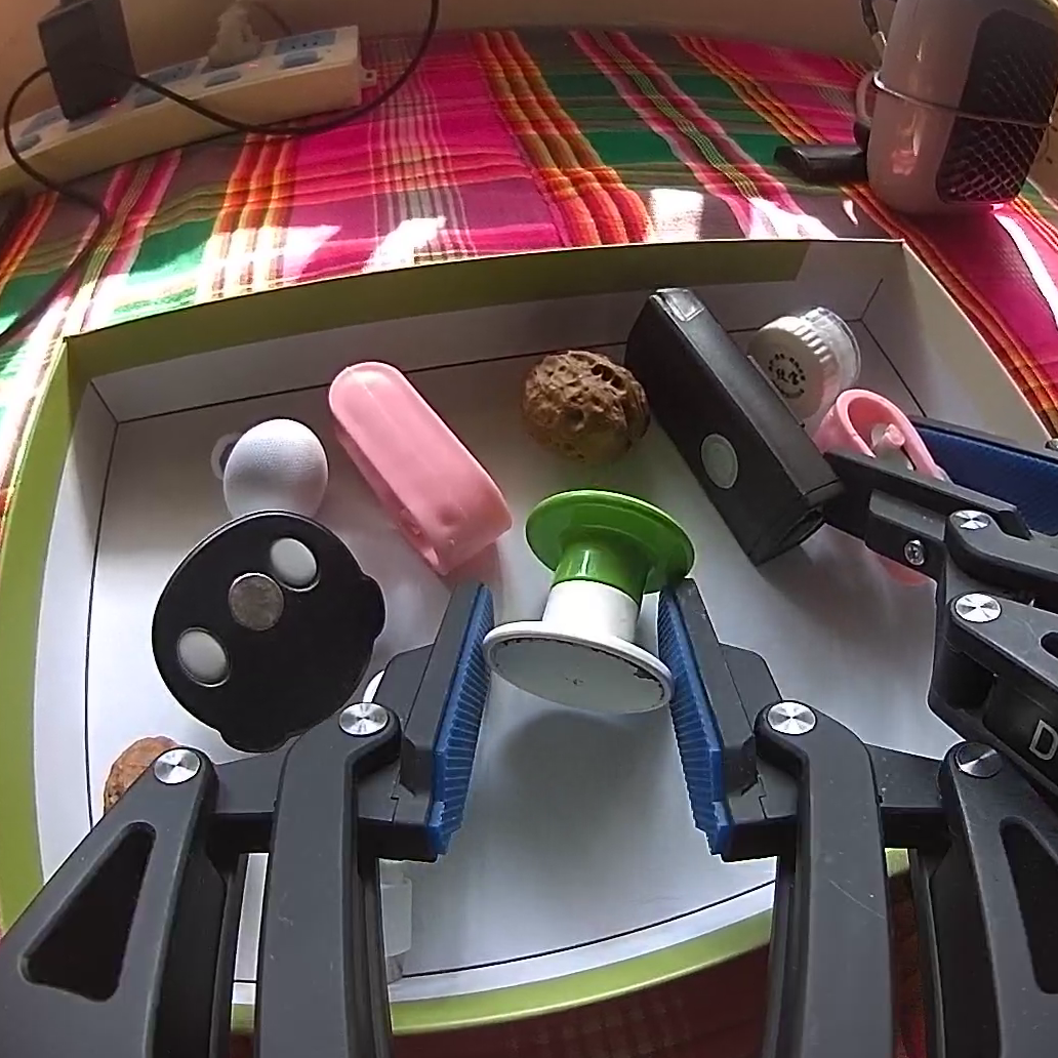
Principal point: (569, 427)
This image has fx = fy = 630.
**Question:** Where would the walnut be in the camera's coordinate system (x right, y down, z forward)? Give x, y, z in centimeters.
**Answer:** (0.2, -0.7, 13.4)

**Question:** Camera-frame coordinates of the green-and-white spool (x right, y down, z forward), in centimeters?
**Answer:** (0.4, 2.7, 10.5)

